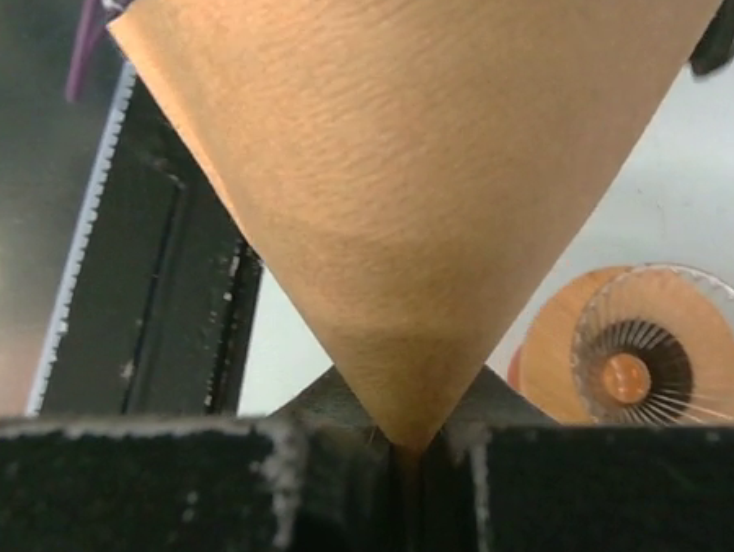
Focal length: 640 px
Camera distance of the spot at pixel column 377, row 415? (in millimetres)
82 mm

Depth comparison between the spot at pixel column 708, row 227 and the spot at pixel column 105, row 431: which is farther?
the spot at pixel column 708, row 227

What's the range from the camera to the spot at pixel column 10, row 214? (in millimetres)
521 mm

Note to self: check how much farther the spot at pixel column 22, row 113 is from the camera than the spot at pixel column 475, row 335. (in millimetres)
467 mm

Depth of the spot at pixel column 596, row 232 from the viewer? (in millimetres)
495 mm

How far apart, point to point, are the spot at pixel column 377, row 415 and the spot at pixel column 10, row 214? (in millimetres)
525 mm

